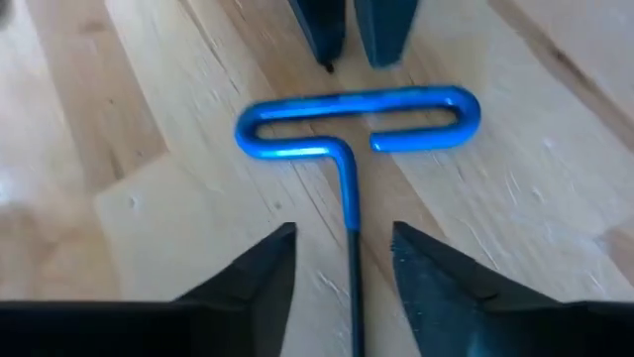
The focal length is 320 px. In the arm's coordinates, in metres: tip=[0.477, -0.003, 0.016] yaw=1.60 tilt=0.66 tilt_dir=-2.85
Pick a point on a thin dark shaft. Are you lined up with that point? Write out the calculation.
Thin dark shaft: at (353, 234)
Spot straight below the gripper: (355, 243)
Gap right in the image ≈ -0.001 m
Gap up in the image ≈ 0.004 m
Image right, in the arm's axes = (cos(yaw), sin(yaw)) = (cos(1.60), sin(1.60)) = (-0.029, 1.000)
Image up, in the arm's axes = (-sin(yaw), cos(yaw)) = (-1.000, -0.029)
Move = gap right × image right + gap up × image up = -0.001 × (-0.029, 1.000) + 0.004 × (-1.000, -0.029) = (-0.004, -0.001) m
Goal = tip + move = (0.477, -0.003) + (-0.004, -0.001) = (0.473, -0.004) m
Length of the move = √((-0.004)² + (-0.001)²) = 0.004 m
Lined up (within 0.02 m)? 0.004 < 0.02, so yes
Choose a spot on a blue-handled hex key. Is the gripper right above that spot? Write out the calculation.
Blue-handled hex key: at (410, 98)
Spot straight below the gripper: (355, 243)
Gap right in the image ≈ 0.026 m
Gap up in the image ≈ 0.061 m
Image right, in the arm's axes = (cos(yaw), sin(yaw)) = (cos(1.60), sin(1.60)) = (-0.029, 1.000)
Image up, in the arm's axes = (-sin(yaw), cos(yaw)) = (-1.000, -0.029)
Move = gap right × image right + gap up × image up = 0.026 × (-0.029, 1.000) + 0.061 × (-1.000, -0.029) = (-0.062, 0.024) m
Goal = tip + move = (0.477, -0.003) + (-0.062, 0.024) = (0.415, 0.021) m
Length of the move = √((-0.062)² + 0.024²) = 0.066 m
Lined up (within 0.02 m)? 0.066 ≥ 0.02, so no
